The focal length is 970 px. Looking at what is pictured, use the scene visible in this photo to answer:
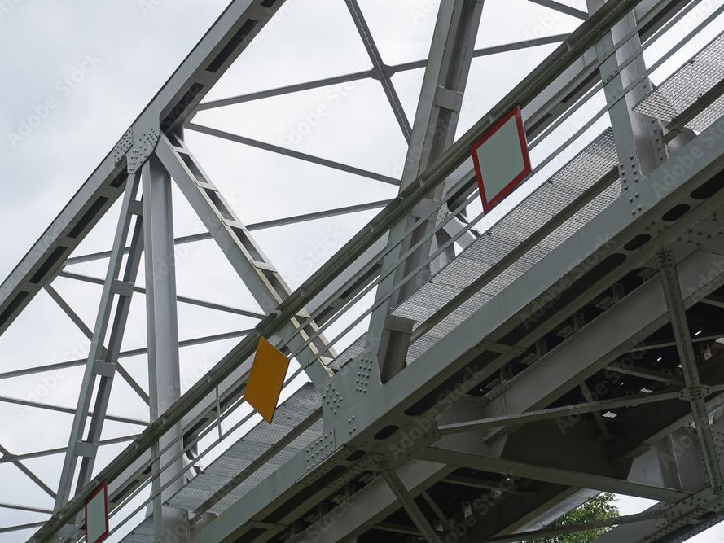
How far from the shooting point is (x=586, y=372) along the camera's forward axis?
7704 millimetres

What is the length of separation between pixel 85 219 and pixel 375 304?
9.64 m

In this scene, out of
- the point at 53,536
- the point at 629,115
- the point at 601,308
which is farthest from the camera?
the point at 53,536

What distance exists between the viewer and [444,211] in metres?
10.5

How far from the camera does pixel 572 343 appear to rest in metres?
7.82

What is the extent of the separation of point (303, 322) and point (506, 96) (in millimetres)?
3132

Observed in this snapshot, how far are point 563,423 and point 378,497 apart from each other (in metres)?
1.94

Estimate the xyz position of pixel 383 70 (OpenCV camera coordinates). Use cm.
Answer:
(28, -266, 1287)

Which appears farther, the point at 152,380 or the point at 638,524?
the point at 152,380

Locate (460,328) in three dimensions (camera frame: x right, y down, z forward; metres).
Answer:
(0.74, 0.43, 7.28)

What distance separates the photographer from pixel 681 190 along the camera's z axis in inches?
235

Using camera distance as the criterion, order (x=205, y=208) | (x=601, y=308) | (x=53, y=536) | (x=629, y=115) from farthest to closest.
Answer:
(x=53, y=536), (x=205, y=208), (x=601, y=308), (x=629, y=115)

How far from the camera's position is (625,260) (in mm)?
6579

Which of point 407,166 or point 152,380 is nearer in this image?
point 407,166

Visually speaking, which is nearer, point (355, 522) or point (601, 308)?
point (601, 308)

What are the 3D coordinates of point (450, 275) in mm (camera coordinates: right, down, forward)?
(683, 31, 7478)

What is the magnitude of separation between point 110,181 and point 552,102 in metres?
9.68

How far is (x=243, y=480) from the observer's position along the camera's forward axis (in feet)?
32.2

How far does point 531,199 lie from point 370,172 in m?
7.34

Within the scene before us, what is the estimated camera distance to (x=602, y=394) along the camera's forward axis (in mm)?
8806

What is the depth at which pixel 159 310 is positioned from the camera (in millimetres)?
12144

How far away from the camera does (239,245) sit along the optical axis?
10428 millimetres

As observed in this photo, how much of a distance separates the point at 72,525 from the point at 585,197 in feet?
34.7
